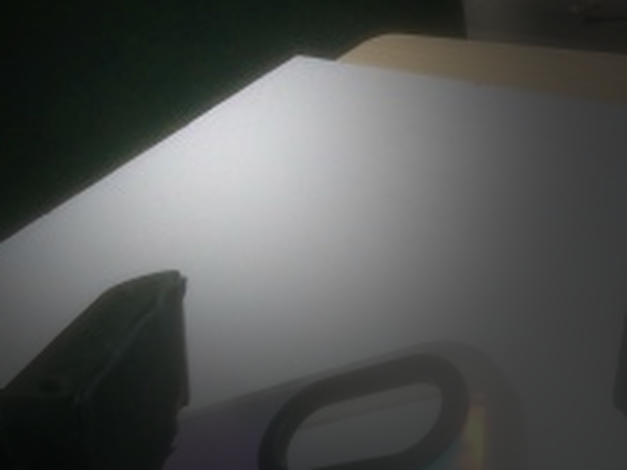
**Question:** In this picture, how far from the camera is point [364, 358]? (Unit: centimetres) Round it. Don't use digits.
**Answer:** twenty-six centimetres

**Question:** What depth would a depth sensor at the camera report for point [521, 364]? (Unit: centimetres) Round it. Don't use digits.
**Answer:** twenty-three centimetres

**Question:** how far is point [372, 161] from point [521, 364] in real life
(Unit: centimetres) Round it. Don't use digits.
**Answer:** eighteen centimetres

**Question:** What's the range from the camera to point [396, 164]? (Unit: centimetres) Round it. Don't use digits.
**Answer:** thirty-seven centimetres

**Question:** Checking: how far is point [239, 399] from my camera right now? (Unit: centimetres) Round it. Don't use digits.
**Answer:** twenty-six centimetres

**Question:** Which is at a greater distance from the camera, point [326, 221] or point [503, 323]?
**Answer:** point [326, 221]

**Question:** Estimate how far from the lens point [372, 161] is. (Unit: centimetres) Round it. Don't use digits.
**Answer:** thirty-nine centimetres

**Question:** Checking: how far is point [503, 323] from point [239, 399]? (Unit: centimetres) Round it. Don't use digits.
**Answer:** eleven centimetres

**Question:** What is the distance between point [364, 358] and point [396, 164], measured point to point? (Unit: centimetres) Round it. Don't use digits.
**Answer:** fifteen centimetres

